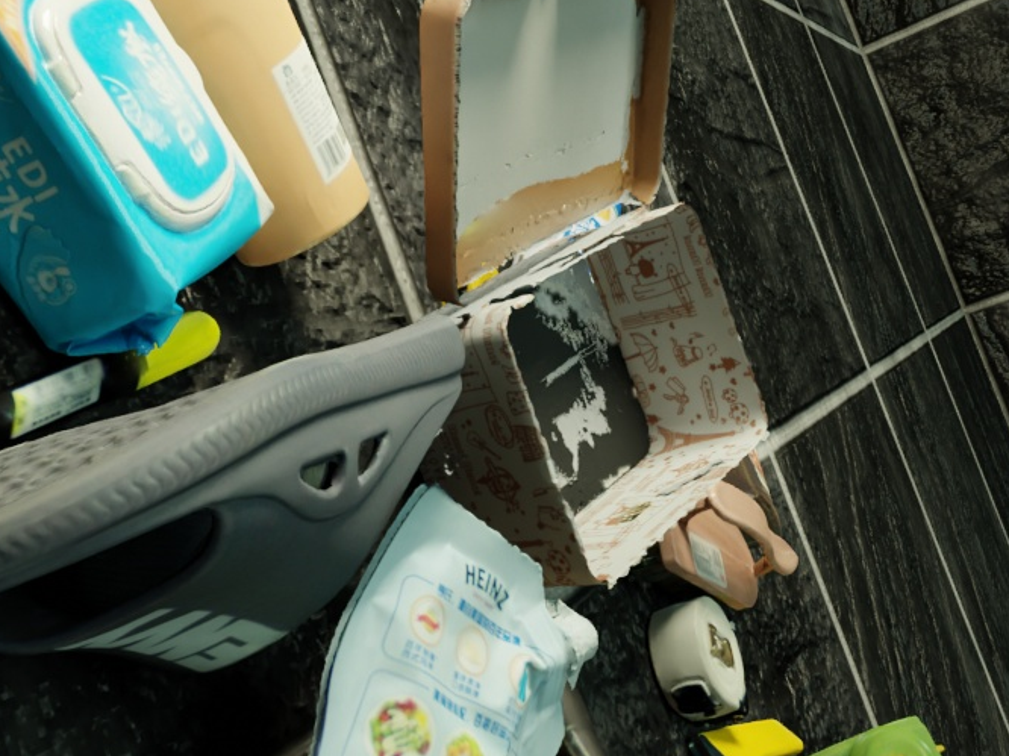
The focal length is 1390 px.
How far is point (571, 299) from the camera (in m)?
0.769
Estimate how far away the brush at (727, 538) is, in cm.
81.1
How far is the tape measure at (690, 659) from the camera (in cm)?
78.2
